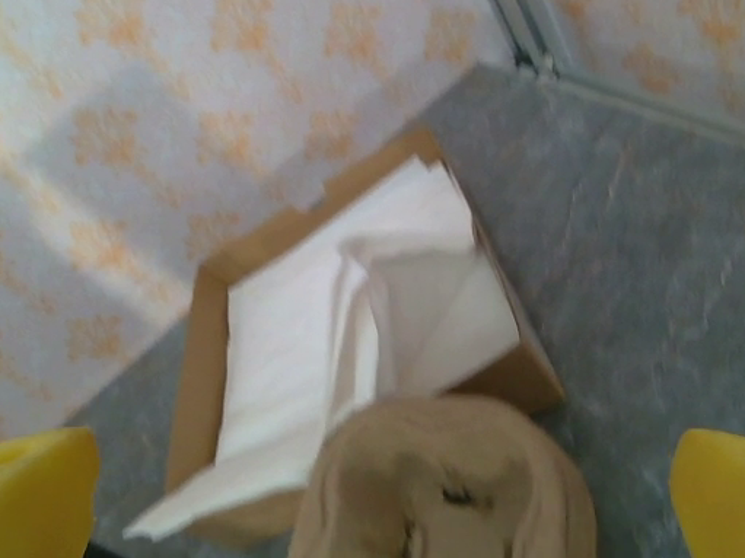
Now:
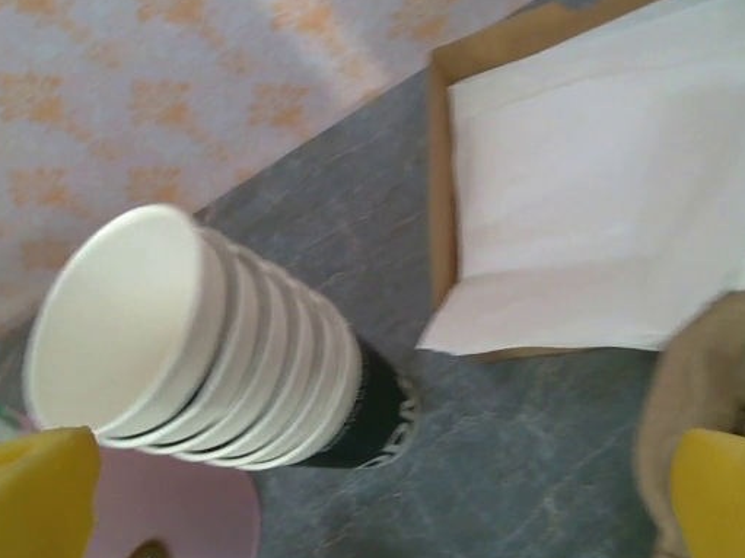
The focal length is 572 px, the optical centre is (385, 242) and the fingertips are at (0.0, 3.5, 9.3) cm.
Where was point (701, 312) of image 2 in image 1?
[333, 435]
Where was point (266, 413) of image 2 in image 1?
out of view
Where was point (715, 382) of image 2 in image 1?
[352, 504]
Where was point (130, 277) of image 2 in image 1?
out of view
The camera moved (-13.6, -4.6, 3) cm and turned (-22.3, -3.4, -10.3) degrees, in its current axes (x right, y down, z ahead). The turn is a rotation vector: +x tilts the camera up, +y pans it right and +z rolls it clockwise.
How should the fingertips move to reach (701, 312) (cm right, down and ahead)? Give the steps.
Match in image 1: (333, 435)
Lens distortion: small
Corrected for the turn = (333, 435) rotated by (22.3, 3.4, 10.3) degrees = (357, 198)
Parallax in x = 357 − 701 = -344 px
Pixels from centre = 357 − 385 = -28 px
Depth = (focal length × move right − pixels from centre × move ahead) / parallax = (572 × (-13.6) − (-28) × 3) / (-344) = (-7779.2 − (-84)) / (-344) = -7695.2 / (-344) = 22.4 cm
Right of the camera = (x − centre x) × depth / focal length = (701 − 385) × 22.4 / 572 = 12.4 cm
Down from the camera = (y − centre y) × depth / focal length = (312 − 242) × 22.4 / 572 = 2.7 cm
Offset = (right, down, depth) − fingertips = (12.4, 2.7, 22.4) − (0.0, 3.5, 9.3) = (12.4, -0.8, 13.1) cm
Between the fingers? no
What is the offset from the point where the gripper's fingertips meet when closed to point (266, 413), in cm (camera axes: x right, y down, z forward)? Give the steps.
Match in image 1: out of view, so can't triangulate
Depth by eye ≈ 22.2 cm
Right of the camera = (x − centre x) × depth / focal length = (266 − 385) × 22.2 / 572 = -4.6 cm
Down from the camera = (y − centre y) × depth / focal length = (413 − 242) × 22.2 / 572 = 6.6 cm
Offset = (right, down, depth) − fingertips = (-4.6, 6.6, 22.2) − (0.0, 3.5, 9.3) = (-4.6, 3.1, 12.9) cm
Between the fingers? no
